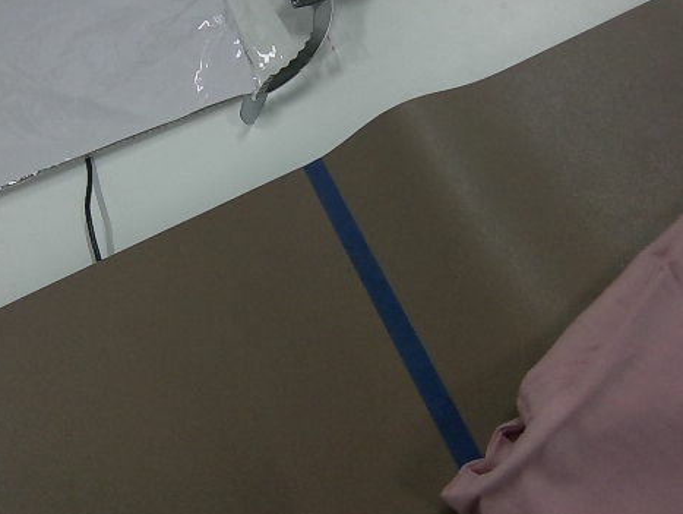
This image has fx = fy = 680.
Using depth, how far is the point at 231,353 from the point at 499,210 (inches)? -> 5.3 in
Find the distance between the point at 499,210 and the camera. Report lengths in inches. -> 12.1 in
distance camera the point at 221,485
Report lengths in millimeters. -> 274 mm
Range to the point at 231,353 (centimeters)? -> 29.8 cm
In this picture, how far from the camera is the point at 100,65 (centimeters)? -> 53.4 cm
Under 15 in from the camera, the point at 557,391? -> Yes
